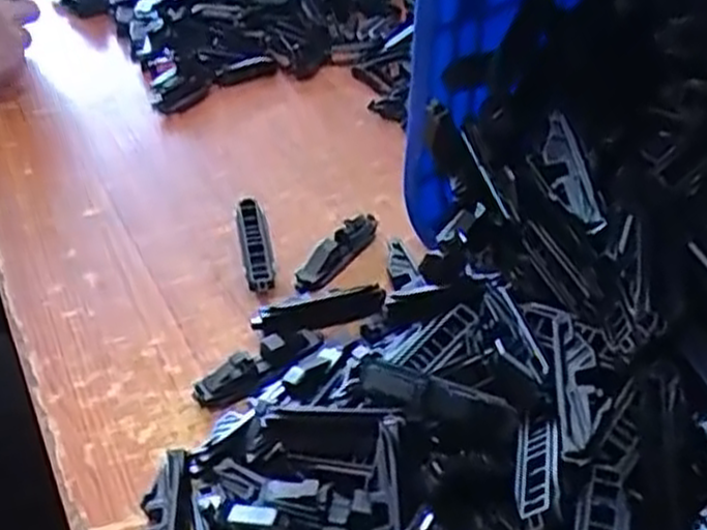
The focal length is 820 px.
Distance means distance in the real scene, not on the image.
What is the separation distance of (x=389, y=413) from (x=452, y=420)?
0.031 m

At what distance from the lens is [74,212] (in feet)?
1.914

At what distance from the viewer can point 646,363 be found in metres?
0.357

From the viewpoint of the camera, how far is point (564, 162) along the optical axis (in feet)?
1.395

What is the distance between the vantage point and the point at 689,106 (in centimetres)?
45.2

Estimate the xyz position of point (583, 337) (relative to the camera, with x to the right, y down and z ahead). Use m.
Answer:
(0.106, 0.034, 0.380)

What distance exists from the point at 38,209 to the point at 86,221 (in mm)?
66

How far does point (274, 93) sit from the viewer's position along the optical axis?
0.705 metres

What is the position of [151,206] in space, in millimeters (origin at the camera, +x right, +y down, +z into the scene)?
(-140, -41, 564)

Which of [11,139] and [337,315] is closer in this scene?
[337,315]

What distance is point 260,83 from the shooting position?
0.714 meters

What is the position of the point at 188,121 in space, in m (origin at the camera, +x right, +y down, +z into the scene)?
(-0.136, -0.118, 0.669)

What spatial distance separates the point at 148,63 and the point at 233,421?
1.396 feet

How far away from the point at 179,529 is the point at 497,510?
0.145 meters

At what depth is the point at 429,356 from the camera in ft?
1.365

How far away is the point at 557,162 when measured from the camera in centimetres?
42.9

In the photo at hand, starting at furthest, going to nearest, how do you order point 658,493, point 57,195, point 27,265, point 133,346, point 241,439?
1. point 57,195
2. point 27,265
3. point 133,346
4. point 241,439
5. point 658,493

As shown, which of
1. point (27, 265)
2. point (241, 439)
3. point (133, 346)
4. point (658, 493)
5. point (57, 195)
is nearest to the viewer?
point (658, 493)

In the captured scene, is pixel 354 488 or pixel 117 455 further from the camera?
pixel 117 455

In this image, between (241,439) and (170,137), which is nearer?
(241,439)

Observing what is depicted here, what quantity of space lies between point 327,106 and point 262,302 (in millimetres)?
251

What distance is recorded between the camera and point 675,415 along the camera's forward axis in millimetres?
333

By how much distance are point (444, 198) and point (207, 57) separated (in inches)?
11.09
